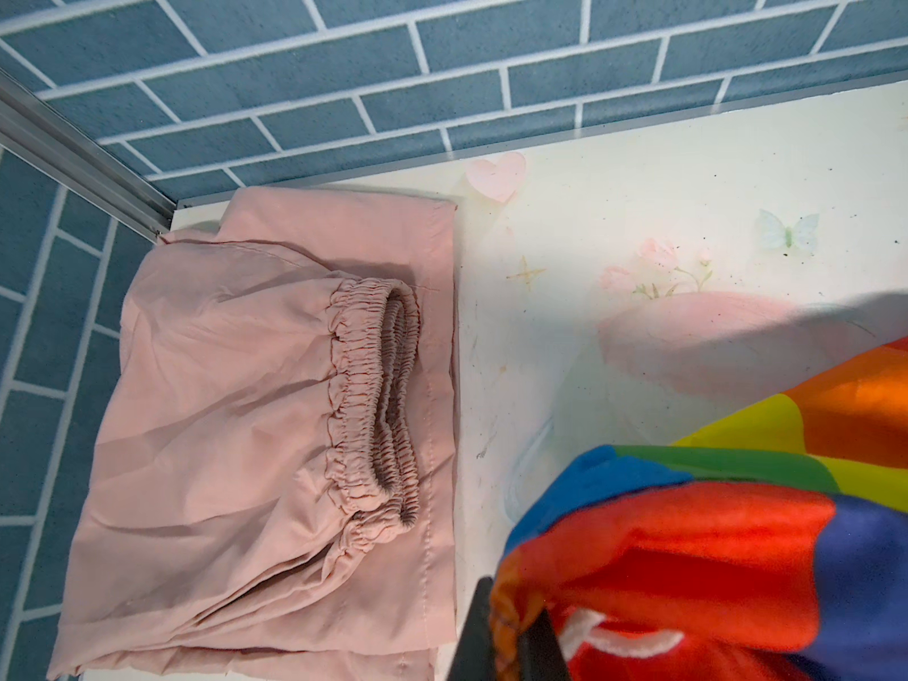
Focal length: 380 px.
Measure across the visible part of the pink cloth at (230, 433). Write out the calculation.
Actual size ≈ 26.4 cm
Opposite edges: (99, 432), (453, 436)
Size in pixels = √((453 - 99)² + (436 - 432)²) = 354 px
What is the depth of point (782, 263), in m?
0.28
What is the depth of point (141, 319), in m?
0.28
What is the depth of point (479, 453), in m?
0.27
